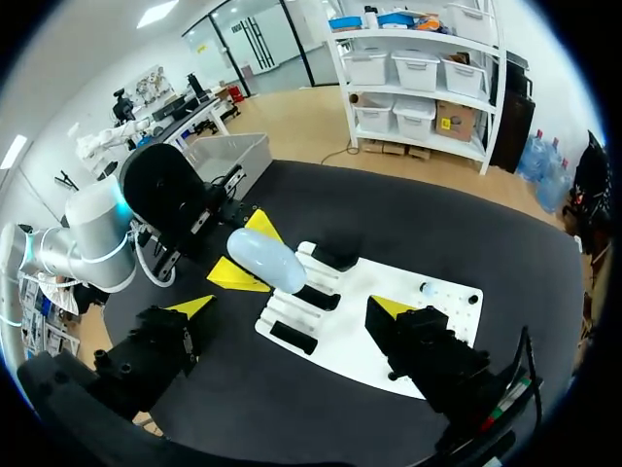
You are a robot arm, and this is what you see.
In the real scene, pixel (145,115) and pixel (276,195) are separated by 4.31m, point to point.
The Euclidean distance from pixel (191,120) to pixel (202,92) measures 2.01m.
The distance from the camera to pixel (276,195) is 0.42m.
The depth of pixel (191,120) is 1.38m.
In camera coordinates, pixel (274,350) has a depth of 0.24m.
Relative to the camera, pixel (145,115) sits at a depth of 2.73m.
The estimated depth of pixel (152,103) from the camera is 2.75m.
